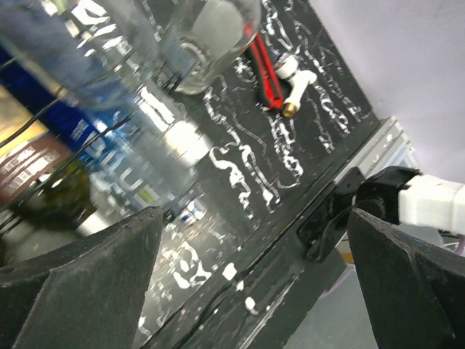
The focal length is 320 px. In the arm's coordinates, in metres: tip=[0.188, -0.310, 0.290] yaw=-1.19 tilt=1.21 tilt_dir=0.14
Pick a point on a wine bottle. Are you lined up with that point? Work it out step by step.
Wine bottle: at (25, 163)
Where the gripper would land, going straight down: (131, 242)
Error right in the image ≈ -0.108 m
Error up in the image ≈ 0.057 m
Image right, in the arm's axes = (cos(yaw), sin(yaw)) = (cos(-1.19), sin(-1.19)) = (0.372, -0.928)
Image up, in the arm's axes = (-sin(yaw), cos(yaw)) = (0.928, 0.372)
Move = error right · image right + error up · image up = -0.108 · (0.372, -0.928) + 0.057 · (0.928, 0.372) = (0.013, 0.121) m
Goal = tip + move = (0.188, -0.310) + (0.013, 0.121) = (0.201, -0.189) m
Length of the move = √(0.013² + 0.121²) = 0.122 m
Lined up (within 0.02 m)? 0.122 ≥ 0.02, so no
